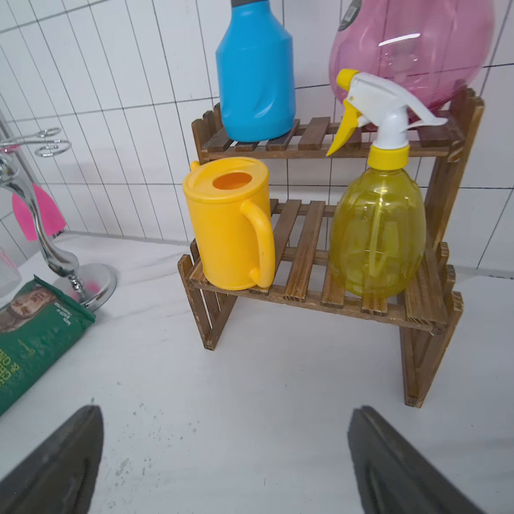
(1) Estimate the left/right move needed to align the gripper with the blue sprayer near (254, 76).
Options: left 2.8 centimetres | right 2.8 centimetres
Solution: right 2.8 centimetres
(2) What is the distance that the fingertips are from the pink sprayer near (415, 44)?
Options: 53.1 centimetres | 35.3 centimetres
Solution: 35.3 centimetres
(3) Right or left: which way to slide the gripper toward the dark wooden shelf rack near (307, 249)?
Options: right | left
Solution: right
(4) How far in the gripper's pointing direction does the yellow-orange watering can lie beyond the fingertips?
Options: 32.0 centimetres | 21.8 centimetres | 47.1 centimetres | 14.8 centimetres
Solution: 21.8 centimetres
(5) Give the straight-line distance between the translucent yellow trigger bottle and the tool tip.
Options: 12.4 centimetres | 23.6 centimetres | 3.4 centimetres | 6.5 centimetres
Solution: 23.6 centimetres
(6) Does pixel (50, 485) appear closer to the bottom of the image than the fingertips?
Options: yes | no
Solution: yes
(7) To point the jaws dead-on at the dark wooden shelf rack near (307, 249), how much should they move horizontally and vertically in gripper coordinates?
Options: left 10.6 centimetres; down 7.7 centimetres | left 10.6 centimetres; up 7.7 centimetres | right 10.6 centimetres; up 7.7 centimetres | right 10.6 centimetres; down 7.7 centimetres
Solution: right 10.6 centimetres; down 7.7 centimetres
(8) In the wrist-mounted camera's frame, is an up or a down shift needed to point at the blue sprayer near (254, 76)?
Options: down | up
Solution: up
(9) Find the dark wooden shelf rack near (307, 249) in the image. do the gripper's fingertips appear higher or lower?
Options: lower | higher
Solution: lower
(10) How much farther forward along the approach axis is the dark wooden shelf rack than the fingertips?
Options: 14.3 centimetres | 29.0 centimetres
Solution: 29.0 centimetres
